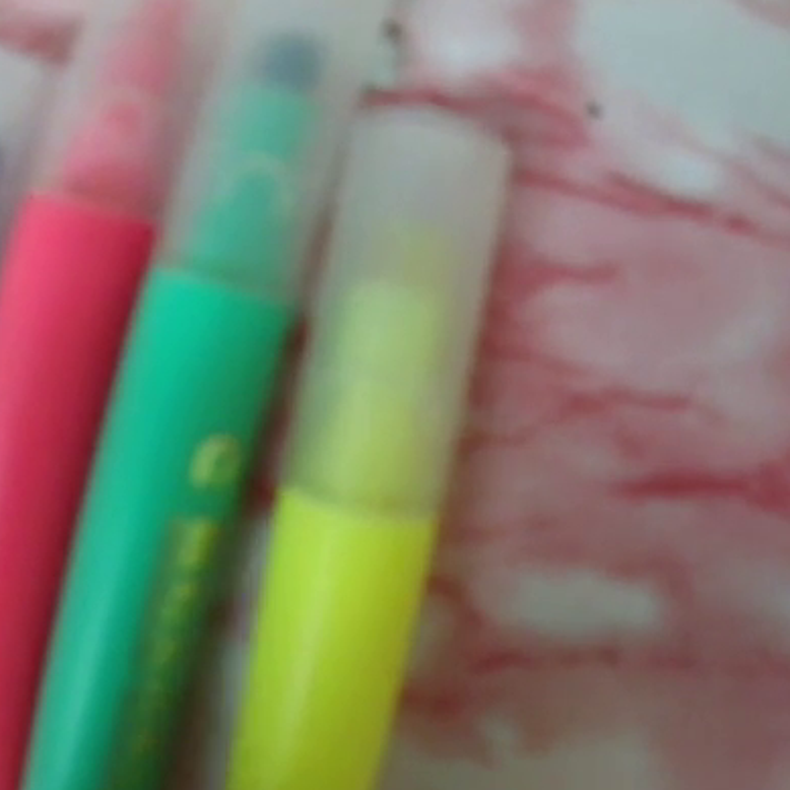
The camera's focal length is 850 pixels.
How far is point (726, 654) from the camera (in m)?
0.081
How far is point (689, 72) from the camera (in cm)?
7.2
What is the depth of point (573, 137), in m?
0.076
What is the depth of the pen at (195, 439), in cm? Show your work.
Actual size ≈ 1.4 cm
Edge pixels: (107, 413), (249, 455)
Size in pixels = √((249 - 107)² + (455 - 413)²) = 148 px
Depth = focal length × actual size / size in pixels = 850 × 1.4 / 148 = 8.0 cm
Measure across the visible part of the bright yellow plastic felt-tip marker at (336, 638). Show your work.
Actual size ≈ 1.5 cm
Edge pixels: (256, 622), (410, 654)
Size in pixels = √((410 - 256)² + (654 - 622)²) = 157 px
